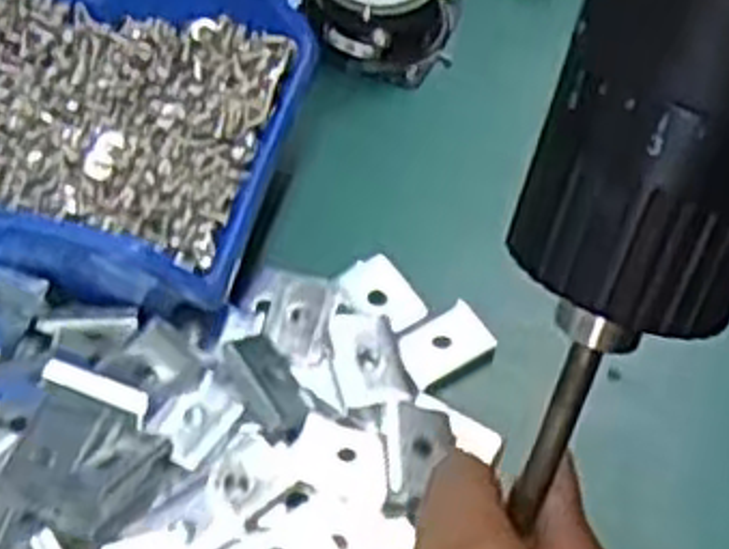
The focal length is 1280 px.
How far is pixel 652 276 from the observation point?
16.3 centimetres

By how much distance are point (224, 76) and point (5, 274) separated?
0.288 feet

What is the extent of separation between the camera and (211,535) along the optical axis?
12.81 inches

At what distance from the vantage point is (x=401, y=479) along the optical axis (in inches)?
13.57

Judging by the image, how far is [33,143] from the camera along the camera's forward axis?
0.390 meters

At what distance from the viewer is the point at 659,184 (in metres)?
0.158

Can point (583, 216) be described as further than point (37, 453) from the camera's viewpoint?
No

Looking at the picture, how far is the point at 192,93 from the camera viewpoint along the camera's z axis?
0.389m

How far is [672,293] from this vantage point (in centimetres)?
16.5

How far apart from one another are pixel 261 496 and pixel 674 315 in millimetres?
192

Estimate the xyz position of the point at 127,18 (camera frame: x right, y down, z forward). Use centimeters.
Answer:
(-7.5, -8.1, 40.6)

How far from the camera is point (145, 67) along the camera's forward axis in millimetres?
397

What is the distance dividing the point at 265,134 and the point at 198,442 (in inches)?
3.65

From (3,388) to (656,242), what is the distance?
0.240 meters

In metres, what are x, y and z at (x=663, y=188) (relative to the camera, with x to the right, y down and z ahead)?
(0.037, -0.011, 0.158)

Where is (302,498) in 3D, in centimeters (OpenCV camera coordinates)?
(-1.6, 5.9, 34.6)

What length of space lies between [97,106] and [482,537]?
0.252 meters

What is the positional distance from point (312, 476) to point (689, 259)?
0.673ft

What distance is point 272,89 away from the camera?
1.273ft
